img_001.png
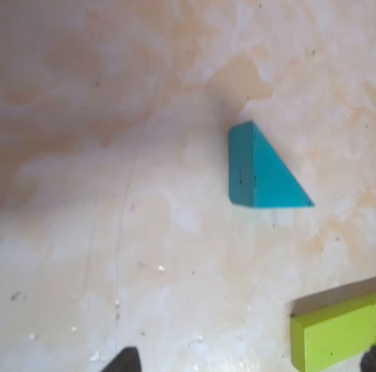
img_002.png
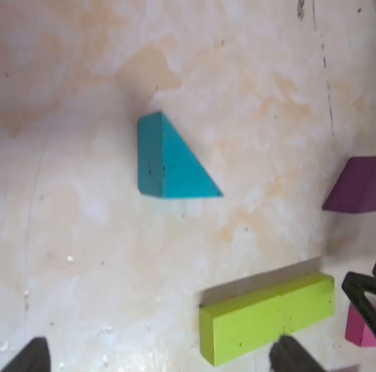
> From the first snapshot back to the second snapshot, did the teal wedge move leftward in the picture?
yes
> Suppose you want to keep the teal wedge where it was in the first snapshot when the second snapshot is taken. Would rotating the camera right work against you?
yes
